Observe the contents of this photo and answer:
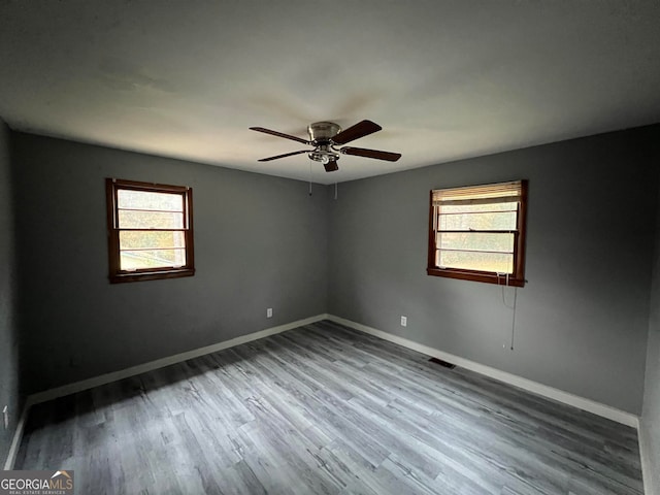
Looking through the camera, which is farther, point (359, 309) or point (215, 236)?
point (359, 309)

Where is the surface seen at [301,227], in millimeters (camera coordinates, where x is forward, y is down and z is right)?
(4359, -327, -461)

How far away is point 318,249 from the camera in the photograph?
15.1 ft

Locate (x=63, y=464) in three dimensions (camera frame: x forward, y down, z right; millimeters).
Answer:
(1779, 1439, -1767)

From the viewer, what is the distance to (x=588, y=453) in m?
1.92

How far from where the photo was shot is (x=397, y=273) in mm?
3756

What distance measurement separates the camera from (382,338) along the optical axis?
13.0ft

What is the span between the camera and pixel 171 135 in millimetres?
2336

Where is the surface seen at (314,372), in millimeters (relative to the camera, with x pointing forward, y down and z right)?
(2992, 1397, -178)

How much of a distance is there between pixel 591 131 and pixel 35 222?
480 centimetres

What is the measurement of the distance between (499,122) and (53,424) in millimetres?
4211

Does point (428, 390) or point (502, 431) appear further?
point (428, 390)

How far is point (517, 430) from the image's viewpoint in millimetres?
2137

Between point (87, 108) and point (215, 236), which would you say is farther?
point (215, 236)

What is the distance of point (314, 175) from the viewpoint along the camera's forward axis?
3.97 m

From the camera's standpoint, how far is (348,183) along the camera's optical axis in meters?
4.34

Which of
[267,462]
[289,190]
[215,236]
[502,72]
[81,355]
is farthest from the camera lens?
[289,190]

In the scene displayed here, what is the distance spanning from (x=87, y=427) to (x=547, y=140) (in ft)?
15.1

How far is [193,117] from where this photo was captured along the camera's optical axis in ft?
6.40

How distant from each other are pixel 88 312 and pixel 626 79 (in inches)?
173

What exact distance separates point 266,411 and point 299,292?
217 cm

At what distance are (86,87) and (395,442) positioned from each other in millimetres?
3071

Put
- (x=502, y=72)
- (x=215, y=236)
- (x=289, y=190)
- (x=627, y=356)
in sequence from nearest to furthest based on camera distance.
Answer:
(x=502, y=72) → (x=627, y=356) → (x=215, y=236) → (x=289, y=190)
